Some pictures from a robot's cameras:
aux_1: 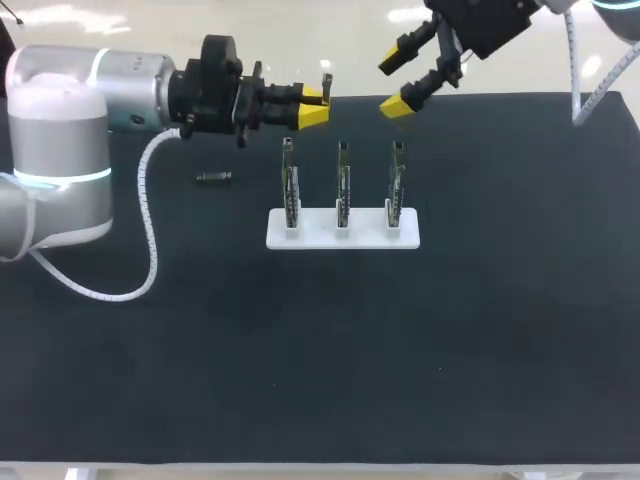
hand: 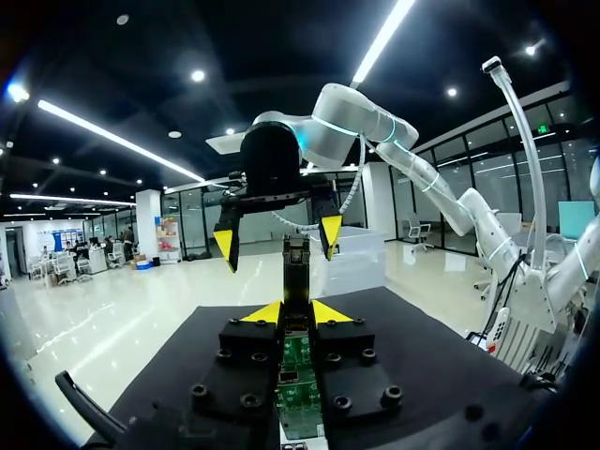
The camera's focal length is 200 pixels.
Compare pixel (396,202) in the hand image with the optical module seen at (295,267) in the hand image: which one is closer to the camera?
Of pixel (396,202) in the hand image and the optical module seen at (295,267) in the hand image, the lower depth value goes to the optical module seen at (295,267) in the hand image.

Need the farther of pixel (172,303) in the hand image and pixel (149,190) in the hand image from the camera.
Of pixel (172,303) in the hand image and pixel (149,190) in the hand image, the one farther from the camera is pixel (149,190) in the hand image.

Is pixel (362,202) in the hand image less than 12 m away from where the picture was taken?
yes

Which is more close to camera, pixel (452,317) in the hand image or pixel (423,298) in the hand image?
Pixel (452,317) in the hand image and pixel (423,298) in the hand image differ in depth, and the closer of them is pixel (452,317) in the hand image.

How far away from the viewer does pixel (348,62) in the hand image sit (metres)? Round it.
In camera coordinates, pixel (348,62) in the hand image has a depth of 1.6 m.

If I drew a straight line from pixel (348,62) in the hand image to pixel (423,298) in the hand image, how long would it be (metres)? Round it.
The actual distance between pixel (348,62) in the hand image and pixel (423,298) in the hand image is close to 2.9 m.

